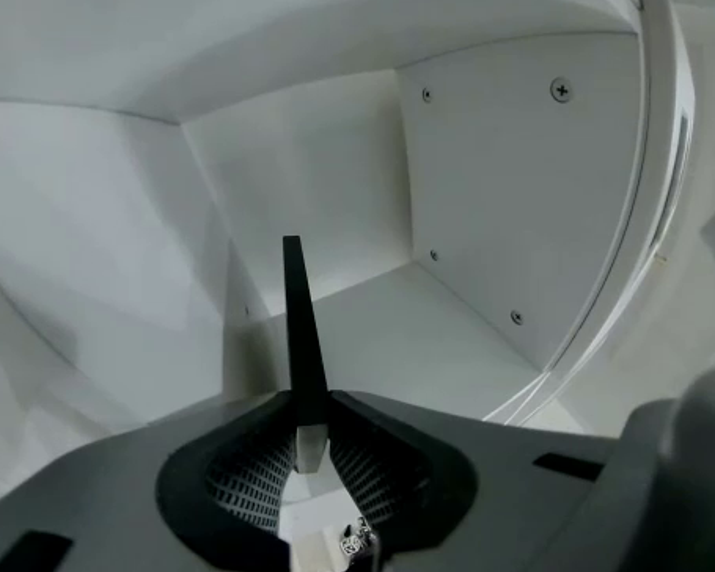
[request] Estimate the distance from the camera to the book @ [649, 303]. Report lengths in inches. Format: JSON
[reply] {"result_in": null}
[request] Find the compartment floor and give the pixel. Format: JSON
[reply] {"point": [443, 348]}
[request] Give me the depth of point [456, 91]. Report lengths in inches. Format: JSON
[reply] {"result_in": 5.8}
